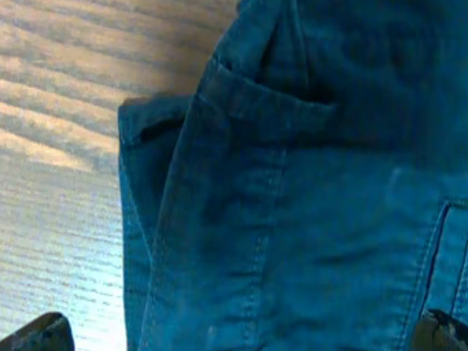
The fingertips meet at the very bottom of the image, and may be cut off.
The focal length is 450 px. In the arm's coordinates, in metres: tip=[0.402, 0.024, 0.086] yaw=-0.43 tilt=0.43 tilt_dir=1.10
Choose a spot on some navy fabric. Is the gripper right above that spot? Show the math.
Navy fabric: at (412, 161)
Where the gripper would land: (237, 265)
Offset right in the image ≈ 0.064 m
Offset up in the image ≈ 0.039 m
Image right, in the arm's axes = (cos(yaw), sin(yaw)) = (cos(-0.43), sin(-0.43)) = (0.909, -0.417)
Image up, in the arm's axes = (-sin(yaw), cos(yaw)) = (0.417, 0.909)
Move = offset right * image right + offset up * image up = 0.064 * (0.909, -0.417) + 0.039 * (0.417, 0.909) = (0.074, 0.009) m
Target = tip + move = (0.402, 0.024) + (0.074, 0.009) = (0.476, 0.033) m
Length of the move = sqrt(0.074^2 + 0.009^2) = 0.075 m
Lined up (within 0.02 m)? 0.075 >= 0.02, so no
